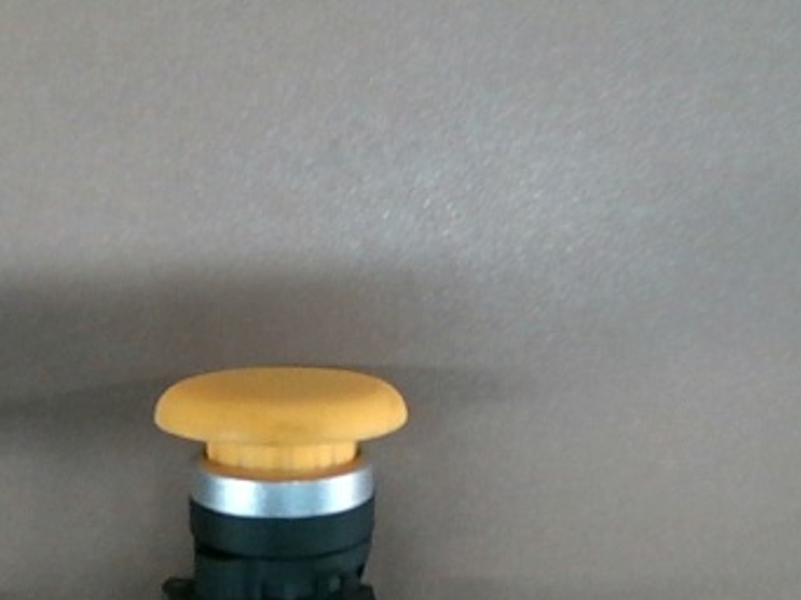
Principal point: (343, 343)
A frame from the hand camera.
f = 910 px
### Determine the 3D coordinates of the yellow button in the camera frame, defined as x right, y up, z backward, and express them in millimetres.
(-13, -12, -140)

